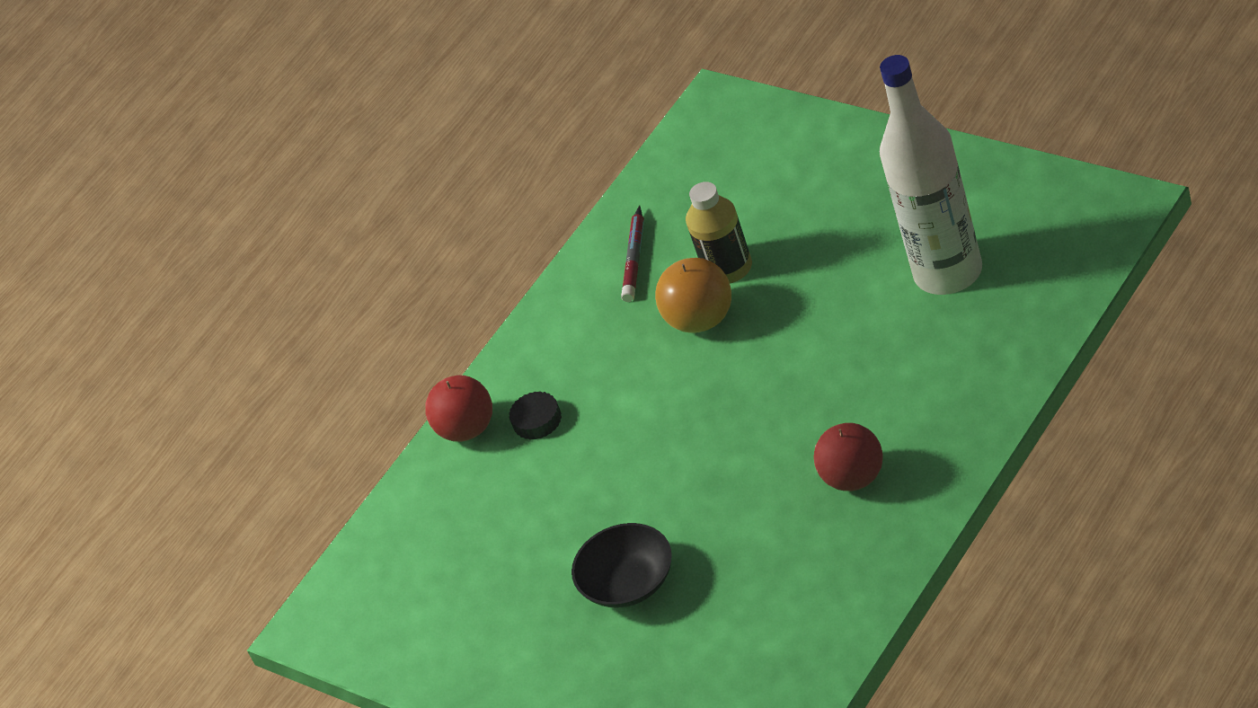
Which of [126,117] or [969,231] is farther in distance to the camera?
[126,117]

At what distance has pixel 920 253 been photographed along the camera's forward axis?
10.906 ft

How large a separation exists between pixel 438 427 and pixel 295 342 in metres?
1.427

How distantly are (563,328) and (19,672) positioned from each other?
1.334 metres

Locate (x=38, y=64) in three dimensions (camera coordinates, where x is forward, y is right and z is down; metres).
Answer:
(5.393, -1.016, -0.498)

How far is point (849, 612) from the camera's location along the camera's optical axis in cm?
310.1

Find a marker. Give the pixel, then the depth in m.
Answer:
[633,256], 3.503 m

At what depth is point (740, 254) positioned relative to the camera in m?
3.438

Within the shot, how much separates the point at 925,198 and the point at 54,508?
1848 mm

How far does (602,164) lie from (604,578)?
67.88 inches

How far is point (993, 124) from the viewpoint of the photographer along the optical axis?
4690mm

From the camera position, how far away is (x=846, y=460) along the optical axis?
3162mm

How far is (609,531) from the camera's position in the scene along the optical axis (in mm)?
3215

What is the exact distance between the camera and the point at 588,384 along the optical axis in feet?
11.173

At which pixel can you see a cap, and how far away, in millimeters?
(535, 415), 3370 millimeters

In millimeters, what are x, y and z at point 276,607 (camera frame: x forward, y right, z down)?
(4395, -494, 356)

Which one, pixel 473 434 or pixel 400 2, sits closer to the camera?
pixel 473 434

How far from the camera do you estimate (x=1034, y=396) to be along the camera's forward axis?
127.20 inches

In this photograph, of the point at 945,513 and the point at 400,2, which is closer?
the point at 945,513
